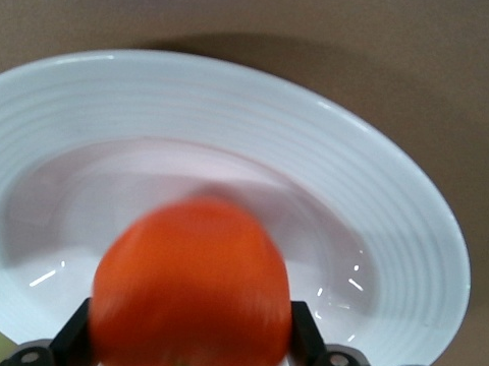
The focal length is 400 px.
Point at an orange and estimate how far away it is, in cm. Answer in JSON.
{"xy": [191, 315], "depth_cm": 11.9}
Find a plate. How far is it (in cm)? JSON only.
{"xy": [46, 160], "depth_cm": 13.9}
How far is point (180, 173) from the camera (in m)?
0.148
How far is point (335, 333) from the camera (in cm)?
18.8
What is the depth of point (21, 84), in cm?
11.2
